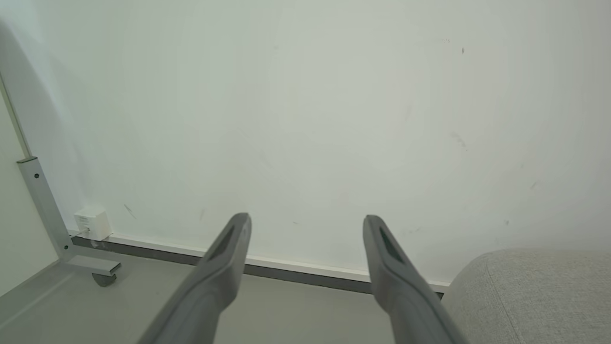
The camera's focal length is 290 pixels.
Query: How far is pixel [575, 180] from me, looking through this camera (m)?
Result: 0.531 metres
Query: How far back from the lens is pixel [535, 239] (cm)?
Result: 58.7 centimetres
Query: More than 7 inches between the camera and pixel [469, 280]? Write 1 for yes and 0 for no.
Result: 1
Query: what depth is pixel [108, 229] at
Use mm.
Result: 920 millimetres
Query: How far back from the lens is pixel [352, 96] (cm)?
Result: 59.8 centimetres
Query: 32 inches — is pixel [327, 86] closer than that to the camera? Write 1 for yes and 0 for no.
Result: 1
